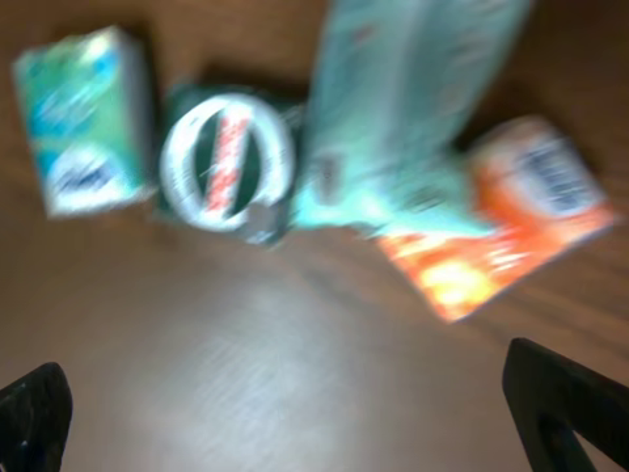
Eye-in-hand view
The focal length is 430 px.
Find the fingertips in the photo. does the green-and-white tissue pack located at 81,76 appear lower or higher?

Higher.

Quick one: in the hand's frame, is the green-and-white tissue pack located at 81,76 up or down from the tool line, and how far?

Up: 5.7 cm.

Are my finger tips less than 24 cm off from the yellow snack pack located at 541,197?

Yes.

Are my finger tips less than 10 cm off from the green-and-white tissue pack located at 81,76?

No.

